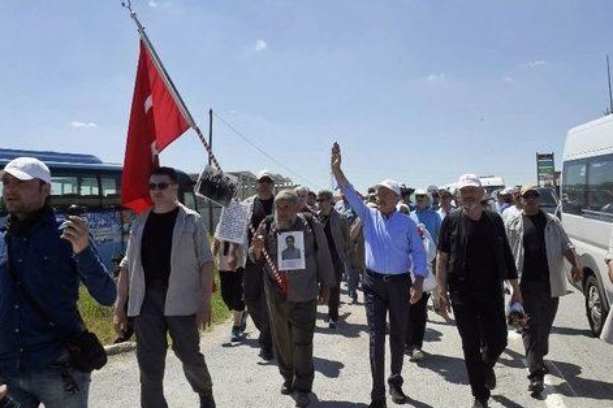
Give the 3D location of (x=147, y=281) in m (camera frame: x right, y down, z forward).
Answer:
(-1.18, 0.58, 4.38)

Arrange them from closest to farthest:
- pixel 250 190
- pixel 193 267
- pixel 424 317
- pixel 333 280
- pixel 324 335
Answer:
pixel 193 267
pixel 333 280
pixel 424 317
pixel 324 335
pixel 250 190

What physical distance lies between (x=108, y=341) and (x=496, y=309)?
5.09 m

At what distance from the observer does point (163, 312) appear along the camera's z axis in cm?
438

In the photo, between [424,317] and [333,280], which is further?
[424,317]

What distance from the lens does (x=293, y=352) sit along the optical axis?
204 inches

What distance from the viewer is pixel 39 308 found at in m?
3.11

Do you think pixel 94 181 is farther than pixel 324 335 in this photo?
Yes

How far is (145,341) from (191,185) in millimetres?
14262

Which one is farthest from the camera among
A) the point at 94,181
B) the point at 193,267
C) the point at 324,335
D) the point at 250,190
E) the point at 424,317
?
the point at 250,190

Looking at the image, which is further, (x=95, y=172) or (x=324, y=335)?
(x=95, y=172)

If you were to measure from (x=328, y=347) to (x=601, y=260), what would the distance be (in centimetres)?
349

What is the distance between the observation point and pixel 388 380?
5.23m

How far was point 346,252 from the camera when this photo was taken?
9575mm

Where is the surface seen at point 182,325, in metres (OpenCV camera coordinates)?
(-0.92, 0.91, 4.38)

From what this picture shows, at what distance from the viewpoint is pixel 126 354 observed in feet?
23.2

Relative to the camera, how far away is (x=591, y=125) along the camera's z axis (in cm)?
768

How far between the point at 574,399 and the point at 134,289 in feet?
12.6

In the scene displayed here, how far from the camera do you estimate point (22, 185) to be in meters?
3.11

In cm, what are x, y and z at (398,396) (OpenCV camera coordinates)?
(83, 173, 510)

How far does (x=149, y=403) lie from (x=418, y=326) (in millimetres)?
3315

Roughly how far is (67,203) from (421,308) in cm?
1042

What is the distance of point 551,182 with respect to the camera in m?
24.5
